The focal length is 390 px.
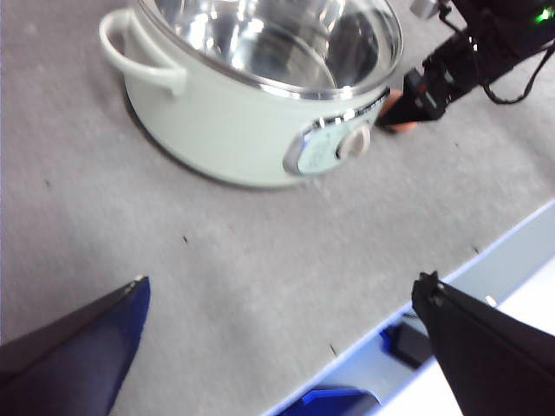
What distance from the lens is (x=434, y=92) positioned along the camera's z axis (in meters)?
0.420

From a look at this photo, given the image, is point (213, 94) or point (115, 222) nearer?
point (213, 94)

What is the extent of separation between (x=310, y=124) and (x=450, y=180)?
269 millimetres

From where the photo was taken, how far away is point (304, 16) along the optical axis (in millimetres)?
445

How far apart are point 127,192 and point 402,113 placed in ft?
1.030

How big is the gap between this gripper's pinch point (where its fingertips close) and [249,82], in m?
0.184

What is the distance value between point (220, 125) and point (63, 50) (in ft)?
0.775

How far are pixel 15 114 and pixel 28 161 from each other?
0.180 ft

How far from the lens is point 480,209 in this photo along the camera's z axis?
1.603ft

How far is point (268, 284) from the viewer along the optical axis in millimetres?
352

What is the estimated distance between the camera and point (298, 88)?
11.17 inches

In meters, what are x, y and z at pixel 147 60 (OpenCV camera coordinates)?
(-0.101, -0.111, 0.295)

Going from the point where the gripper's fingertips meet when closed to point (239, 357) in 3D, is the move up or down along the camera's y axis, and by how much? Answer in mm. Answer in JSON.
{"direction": "down", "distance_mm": 92}

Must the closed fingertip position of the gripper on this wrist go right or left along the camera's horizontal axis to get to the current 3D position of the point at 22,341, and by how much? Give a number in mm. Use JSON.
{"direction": "left", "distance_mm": 58}

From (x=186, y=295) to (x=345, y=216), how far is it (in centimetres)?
18.4

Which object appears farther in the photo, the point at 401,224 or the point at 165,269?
the point at 401,224

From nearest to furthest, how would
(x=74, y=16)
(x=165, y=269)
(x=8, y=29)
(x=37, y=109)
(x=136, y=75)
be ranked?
(x=136, y=75), (x=165, y=269), (x=37, y=109), (x=8, y=29), (x=74, y=16)

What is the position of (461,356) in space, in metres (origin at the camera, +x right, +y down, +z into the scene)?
(0.047, 0.040, 0.106)

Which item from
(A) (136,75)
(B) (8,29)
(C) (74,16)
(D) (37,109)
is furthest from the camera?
(C) (74,16)

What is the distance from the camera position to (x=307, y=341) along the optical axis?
33.7 centimetres

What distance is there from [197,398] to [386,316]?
0.183 m

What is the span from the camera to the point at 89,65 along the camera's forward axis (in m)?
0.417

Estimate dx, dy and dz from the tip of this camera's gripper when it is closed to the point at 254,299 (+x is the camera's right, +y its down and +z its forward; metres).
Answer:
(-0.025, 0.052, 0.209)

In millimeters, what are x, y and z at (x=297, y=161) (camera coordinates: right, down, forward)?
(12, -40, 338)

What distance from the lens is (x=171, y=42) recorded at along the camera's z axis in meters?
0.276

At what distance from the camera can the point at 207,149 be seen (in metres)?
0.331

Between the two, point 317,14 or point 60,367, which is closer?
point 60,367
